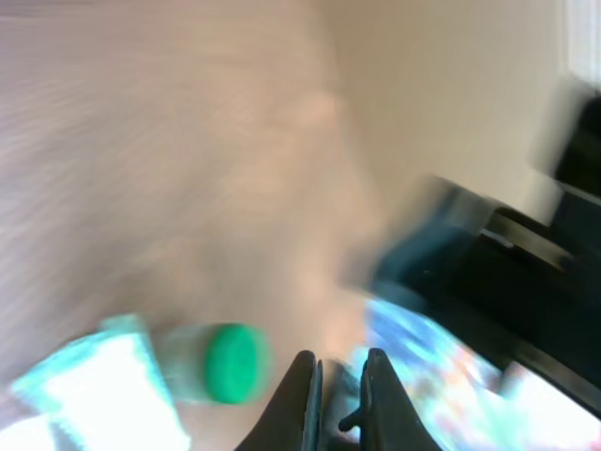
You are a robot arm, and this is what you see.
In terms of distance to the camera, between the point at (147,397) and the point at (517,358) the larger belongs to the point at (147,397).
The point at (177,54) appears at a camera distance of 0.438 m.
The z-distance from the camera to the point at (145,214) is 0.382 m.
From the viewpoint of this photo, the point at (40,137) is 0.311 m away.
